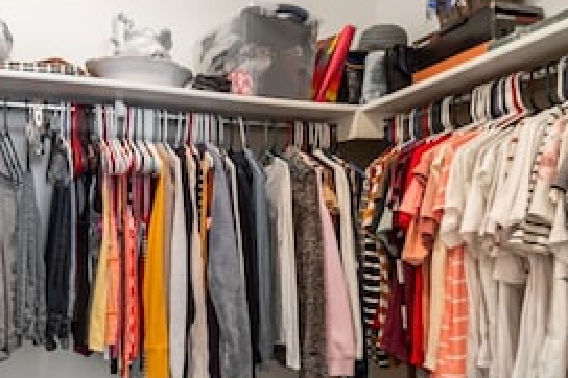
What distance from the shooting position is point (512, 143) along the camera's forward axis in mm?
1285

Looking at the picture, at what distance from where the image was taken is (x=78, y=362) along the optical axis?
5.09 ft

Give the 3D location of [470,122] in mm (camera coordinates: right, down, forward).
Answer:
(512, -179, 1684)

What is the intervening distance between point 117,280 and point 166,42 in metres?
0.82

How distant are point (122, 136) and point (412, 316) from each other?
3.38ft

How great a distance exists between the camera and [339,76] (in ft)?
6.20

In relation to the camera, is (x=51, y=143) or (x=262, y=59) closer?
(x=51, y=143)

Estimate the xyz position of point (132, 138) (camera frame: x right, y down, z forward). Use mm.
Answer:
(-516, -162, 1467)

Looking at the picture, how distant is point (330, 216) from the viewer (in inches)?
61.8

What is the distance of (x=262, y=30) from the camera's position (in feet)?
5.65

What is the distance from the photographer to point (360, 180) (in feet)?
5.54

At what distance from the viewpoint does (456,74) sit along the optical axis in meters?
1.54

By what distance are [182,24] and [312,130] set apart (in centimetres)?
68

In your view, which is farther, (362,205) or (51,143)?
(362,205)

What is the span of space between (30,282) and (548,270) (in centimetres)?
124

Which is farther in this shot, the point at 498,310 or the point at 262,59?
the point at 262,59

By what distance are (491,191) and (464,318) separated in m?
0.33

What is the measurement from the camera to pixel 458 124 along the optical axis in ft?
5.68

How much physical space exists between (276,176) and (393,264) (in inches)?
17.4

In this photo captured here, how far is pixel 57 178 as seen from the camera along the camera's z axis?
1.23 meters

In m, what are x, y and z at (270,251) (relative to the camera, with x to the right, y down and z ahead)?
(-0.07, 0.20, 1.45)
